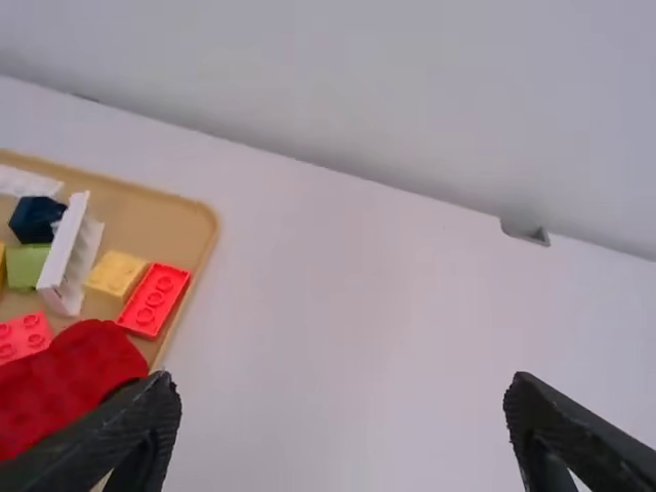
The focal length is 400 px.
how far away is the pale yellow block near [118, 275] from the camera in this shot
A) 0.112 meters B) 0.311 meters C) 0.186 meters D) 0.520 meters
B) 0.311 meters
Measured side to side, is the red block near [155, 300] larger than 0.02 meters?
A) Yes B) No
A) Yes
i need the depth for the red block near [155, 300]
A) 0.676 meters B) 0.316 meters
B) 0.316 meters
